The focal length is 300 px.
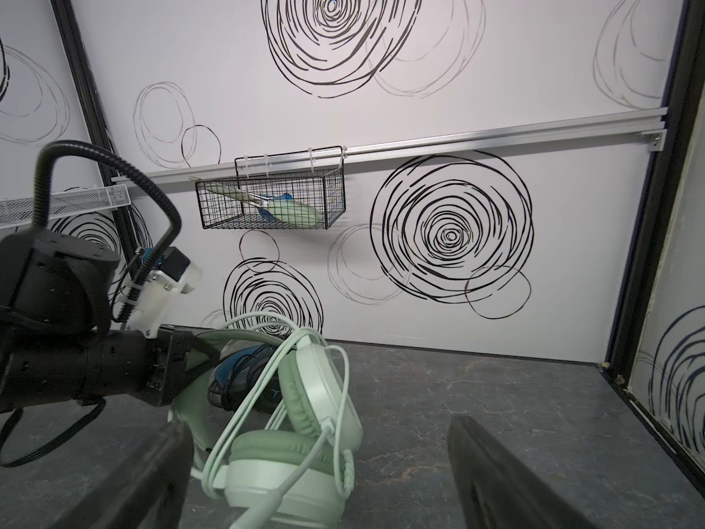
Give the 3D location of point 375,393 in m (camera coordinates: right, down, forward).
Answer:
(0.039, 0.230, 0.574)

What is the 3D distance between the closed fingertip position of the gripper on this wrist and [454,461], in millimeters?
44

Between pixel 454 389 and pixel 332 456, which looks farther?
pixel 454 389

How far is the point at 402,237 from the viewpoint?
68.3 cm

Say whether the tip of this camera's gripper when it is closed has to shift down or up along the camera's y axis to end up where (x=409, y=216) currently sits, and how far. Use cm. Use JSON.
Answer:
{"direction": "up", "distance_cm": 14.8}

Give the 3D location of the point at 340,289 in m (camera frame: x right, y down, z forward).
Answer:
(-0.036, 0.061, 0.755)

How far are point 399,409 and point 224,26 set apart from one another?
81.7cm

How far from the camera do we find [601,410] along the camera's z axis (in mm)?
530

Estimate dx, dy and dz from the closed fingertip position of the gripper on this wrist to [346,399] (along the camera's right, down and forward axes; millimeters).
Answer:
(5, 62, 170)

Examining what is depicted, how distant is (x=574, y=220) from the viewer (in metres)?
0.602

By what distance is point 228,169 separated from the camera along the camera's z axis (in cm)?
68.0

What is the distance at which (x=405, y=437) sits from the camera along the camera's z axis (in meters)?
0.483

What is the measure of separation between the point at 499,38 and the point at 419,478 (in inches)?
26.32

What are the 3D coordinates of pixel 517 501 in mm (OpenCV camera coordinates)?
(34, 47, 67)

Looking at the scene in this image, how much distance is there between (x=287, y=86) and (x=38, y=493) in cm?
79.3

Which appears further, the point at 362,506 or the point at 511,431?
the point at 511,431

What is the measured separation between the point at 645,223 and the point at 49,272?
80.4cm

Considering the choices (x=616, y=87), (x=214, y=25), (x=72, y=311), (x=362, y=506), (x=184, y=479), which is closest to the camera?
(x=184, y=479)

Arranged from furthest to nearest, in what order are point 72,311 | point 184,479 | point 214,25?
point 214,25
point 72,311
point 184,479

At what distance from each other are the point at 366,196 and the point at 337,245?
133 millimetres

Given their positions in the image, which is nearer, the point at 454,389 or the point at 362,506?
the point at 362,506

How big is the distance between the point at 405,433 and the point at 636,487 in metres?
0.281

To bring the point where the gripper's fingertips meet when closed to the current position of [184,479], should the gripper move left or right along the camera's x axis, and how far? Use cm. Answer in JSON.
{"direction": "left", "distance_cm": 3.8}

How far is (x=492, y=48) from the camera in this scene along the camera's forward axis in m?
0.542

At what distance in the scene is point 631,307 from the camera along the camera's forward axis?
604 millimetres

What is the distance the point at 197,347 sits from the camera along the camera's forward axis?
326mm

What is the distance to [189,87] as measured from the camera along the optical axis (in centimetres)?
67.2
